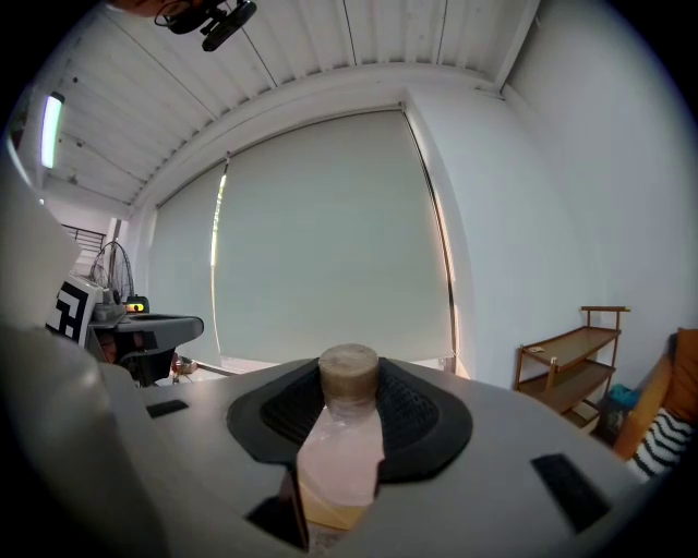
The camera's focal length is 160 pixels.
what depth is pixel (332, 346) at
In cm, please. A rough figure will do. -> 97 centimetres
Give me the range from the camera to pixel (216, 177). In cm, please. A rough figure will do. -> 124 centimetres
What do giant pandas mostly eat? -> Giant pandas mostly eat bamboo.
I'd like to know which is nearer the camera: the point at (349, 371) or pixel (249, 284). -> the point at (349, 371)
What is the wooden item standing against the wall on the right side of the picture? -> It is a small wooden shelf unit with a few tiers.
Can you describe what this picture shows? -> A wide fisheye view from a gripper holding a clear object with a round brownish top, in a white room with large pale blinds, a wooden shelf and a striped cushion.
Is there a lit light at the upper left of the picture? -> Yes, there is.
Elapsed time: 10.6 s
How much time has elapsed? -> The elapsed time is 10.6 seconds.
